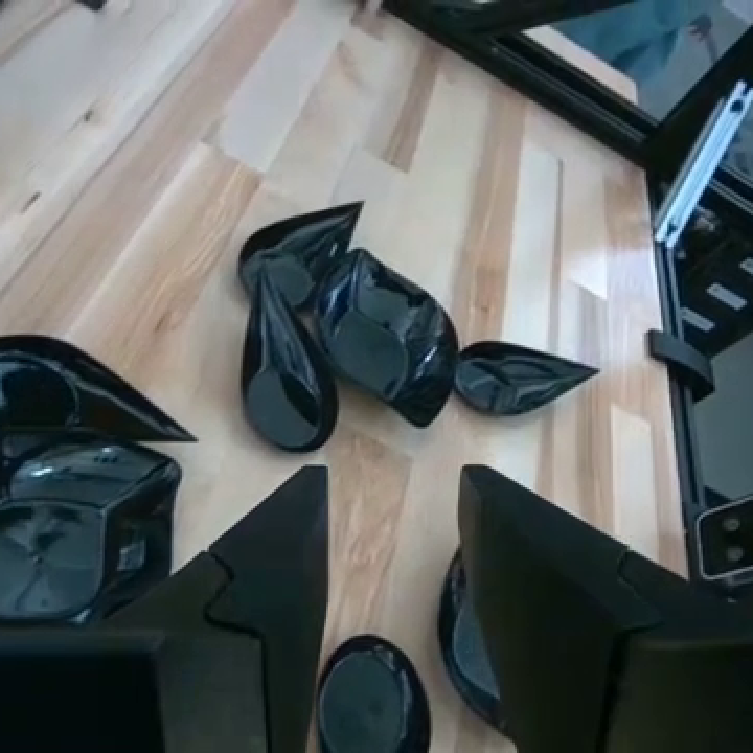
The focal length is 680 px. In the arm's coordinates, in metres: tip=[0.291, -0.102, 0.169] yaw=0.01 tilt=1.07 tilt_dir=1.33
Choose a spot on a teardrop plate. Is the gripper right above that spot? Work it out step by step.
Teardrop plate: at (371, 697)
Spot straight below the gripper: (167, 723)
Gap right in the picture ≈ 0.078 m
Gap up in the picture ≈ 0.015 m
Picture right, in the arm's axes = (cos(yaw), sin(yaw)) = (cos(0.01), sin(0.01)) = (1.000, 0.010)
Picture up, in the arm's axes = (-sin(yaw), cos(yaw)) = (-0.010, 1.000)
Move = gap right · picture right + gap up · picture up = 0.078 · (1.000, 0.010) + 0.015 · (-0.010, 1.000) = (0.078, 0.016) m
Target = tip + move = (0.291, -0.102) + (0.078, 0.016) = (0.369, -0.086) m
Length of the move = √(0.078² + 0.016²) = 0.080 m
Lined up (within 0.02 m)? 0.080 ≥ 0.02, so no
